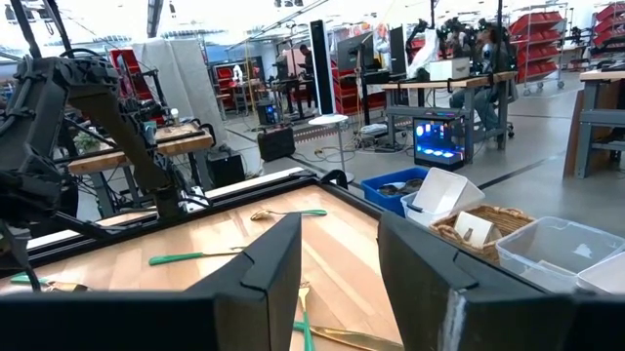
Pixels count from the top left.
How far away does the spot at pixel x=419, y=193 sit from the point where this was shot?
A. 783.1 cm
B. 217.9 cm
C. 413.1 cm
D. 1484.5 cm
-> B.
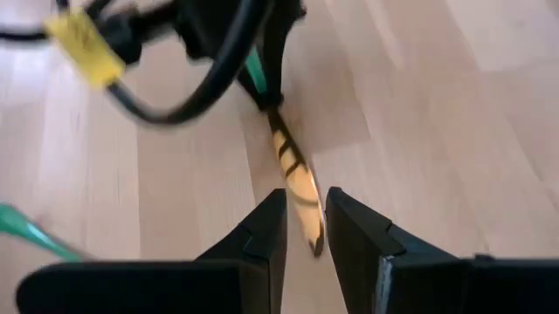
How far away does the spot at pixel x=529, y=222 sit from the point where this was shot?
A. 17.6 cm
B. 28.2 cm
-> A.
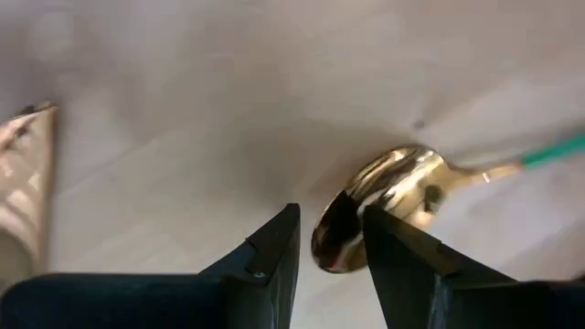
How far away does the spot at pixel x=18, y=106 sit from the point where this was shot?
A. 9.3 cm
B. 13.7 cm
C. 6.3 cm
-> A.
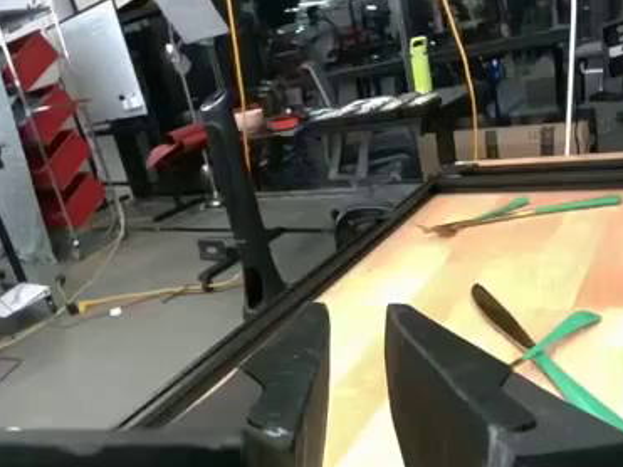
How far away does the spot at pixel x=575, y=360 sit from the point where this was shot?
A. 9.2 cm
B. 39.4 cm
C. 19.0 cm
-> B.
